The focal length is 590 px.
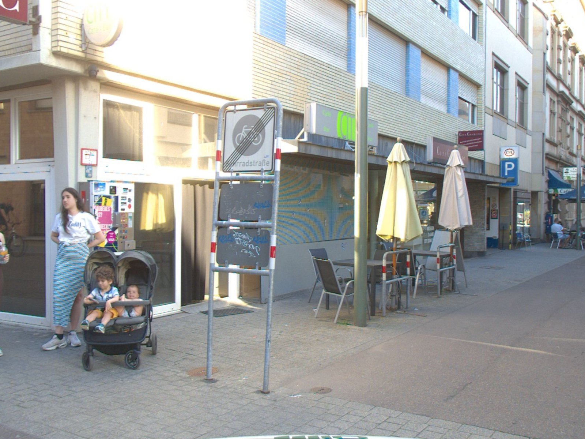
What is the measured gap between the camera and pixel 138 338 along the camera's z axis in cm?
599

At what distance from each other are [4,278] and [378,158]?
7701mm

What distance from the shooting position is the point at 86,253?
22.2ft

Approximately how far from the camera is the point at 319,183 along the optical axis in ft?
38.4

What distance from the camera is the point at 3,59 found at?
652cm

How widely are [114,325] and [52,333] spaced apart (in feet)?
6.77

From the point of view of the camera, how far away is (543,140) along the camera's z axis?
29.6 m

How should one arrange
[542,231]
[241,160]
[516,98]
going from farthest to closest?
1. [542,231]
2. [516,98]
3. [241,160]

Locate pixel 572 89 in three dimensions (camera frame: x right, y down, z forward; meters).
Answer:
(19.22, -8.49, 40.55)

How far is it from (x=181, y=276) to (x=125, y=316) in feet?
9.52

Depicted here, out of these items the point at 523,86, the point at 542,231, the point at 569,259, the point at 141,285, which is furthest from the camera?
the point at 542,231

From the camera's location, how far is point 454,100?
61.6 ft

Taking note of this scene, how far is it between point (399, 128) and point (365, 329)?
7899 mm

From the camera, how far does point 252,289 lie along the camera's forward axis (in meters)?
10.1

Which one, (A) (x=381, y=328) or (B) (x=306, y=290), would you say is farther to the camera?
(B) (x=306, y=290)

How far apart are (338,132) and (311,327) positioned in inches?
154

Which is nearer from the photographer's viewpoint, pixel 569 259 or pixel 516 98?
pixel 569 259

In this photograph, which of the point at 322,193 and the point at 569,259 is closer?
the point at 322,193

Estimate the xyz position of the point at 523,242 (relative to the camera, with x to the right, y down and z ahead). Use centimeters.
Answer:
(1074, 104, 2755)

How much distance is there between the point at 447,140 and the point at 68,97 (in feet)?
43.3

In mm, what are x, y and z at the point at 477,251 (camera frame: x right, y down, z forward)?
(6784, 1111, 21662)

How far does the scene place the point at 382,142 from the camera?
14.3 m

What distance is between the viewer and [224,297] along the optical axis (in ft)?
33.0
